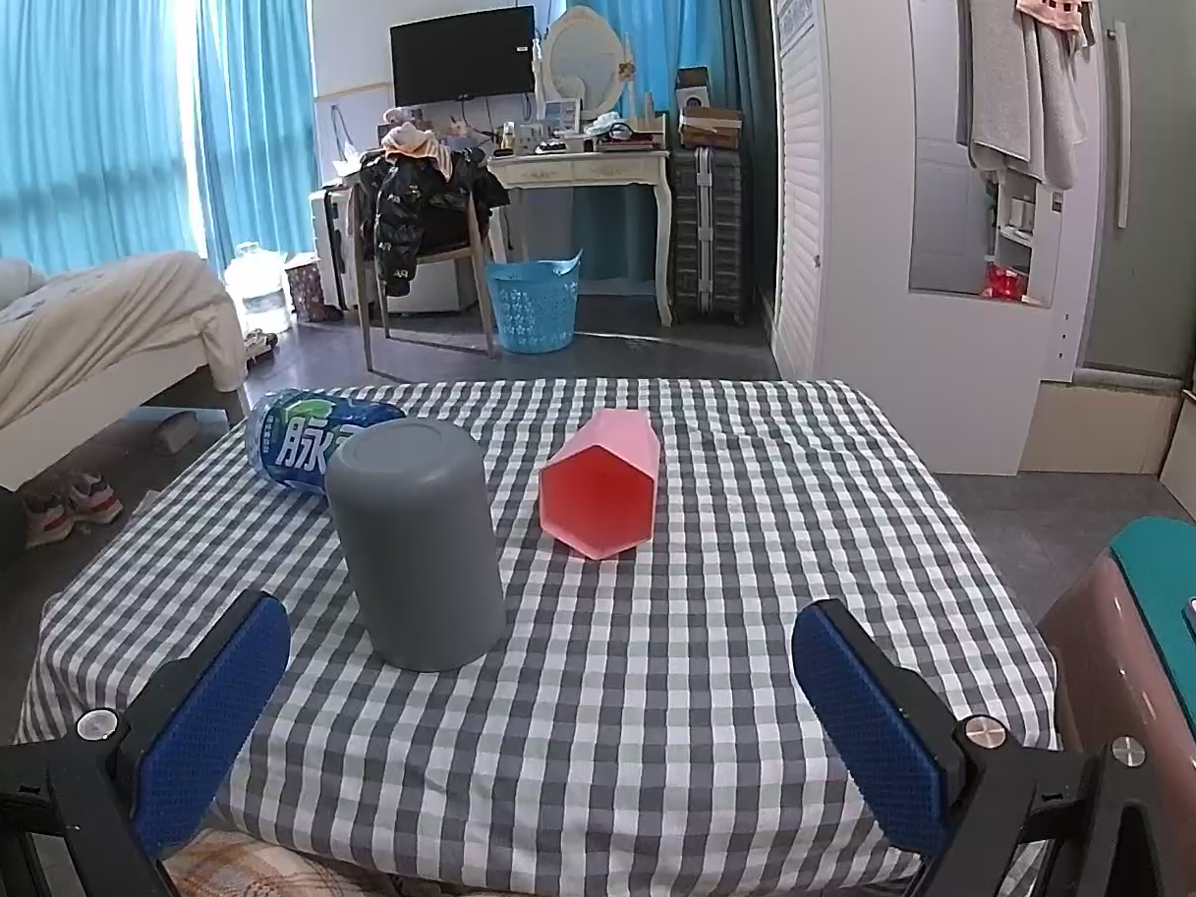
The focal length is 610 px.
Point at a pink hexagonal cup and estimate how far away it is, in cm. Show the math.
Position in the image: (600, 478)
Edges: (540, 477), (657, 488)
Size in the image = √((657 − 540)² + (488 − 477)²) = 118 px
Actual size ≈ 6.2 cm
Depth = focal length × actual size ÷ size in the image = 610 × 6.2 ÷ 118 = 32.1 cm
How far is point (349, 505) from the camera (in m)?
0.236
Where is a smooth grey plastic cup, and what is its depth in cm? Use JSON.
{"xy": [404, 483], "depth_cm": 23.2}
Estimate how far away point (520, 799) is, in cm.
19.8
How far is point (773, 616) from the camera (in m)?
0.277
